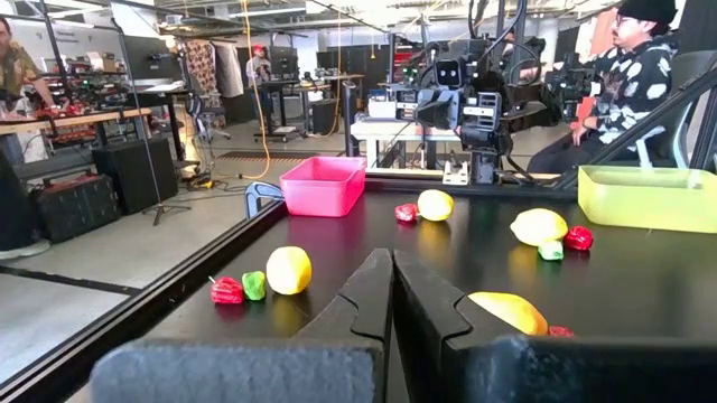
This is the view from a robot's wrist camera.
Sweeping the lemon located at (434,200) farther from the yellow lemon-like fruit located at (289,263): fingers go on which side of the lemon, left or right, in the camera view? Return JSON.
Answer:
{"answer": "left"}
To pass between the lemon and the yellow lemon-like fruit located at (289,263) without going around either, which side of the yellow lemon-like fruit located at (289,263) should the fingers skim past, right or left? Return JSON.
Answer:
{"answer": "right"}
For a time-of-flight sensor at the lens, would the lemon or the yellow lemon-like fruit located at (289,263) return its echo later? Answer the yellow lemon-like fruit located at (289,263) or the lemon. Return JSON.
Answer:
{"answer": "the lemon"}
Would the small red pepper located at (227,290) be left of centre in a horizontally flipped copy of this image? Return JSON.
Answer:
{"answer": "no"}
